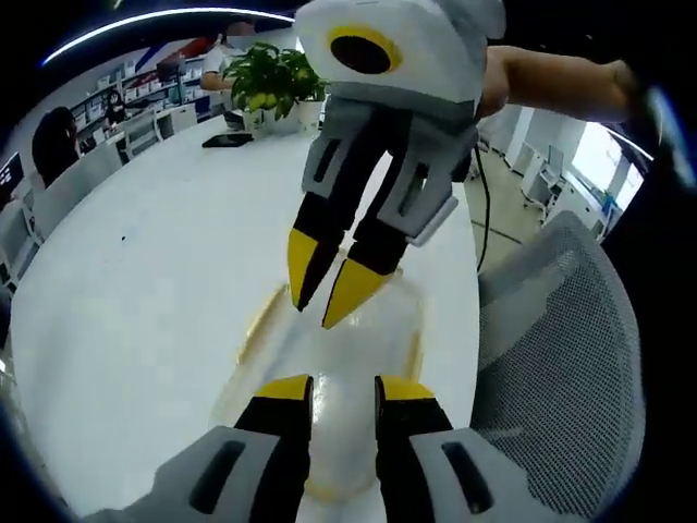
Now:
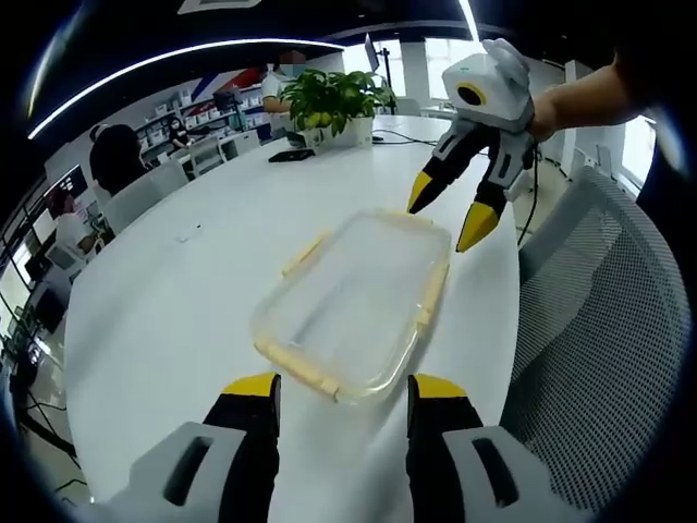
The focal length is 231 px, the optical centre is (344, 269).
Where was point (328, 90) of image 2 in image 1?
[278, 69]
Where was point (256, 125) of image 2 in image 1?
[195, 98]
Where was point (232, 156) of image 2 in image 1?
[167, 134]
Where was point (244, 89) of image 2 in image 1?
[190, 60]
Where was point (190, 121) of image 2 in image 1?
[129, 94]
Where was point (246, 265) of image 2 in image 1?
[181, 301]
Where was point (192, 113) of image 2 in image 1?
[133, 85]
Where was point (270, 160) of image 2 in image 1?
[204, 145]
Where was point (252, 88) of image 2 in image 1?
[197, 59]
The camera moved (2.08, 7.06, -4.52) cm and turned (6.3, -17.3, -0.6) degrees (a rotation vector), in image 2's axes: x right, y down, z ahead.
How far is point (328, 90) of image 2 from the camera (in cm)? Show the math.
In image 1: (278, 69)
Lens distortion: too large to triangulate
Depth ≈ 58.1 cm
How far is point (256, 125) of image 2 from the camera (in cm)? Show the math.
In image 1: (195, 98)
Lens distortion: too large to triangulate
Depth ≈ 427.7 cm
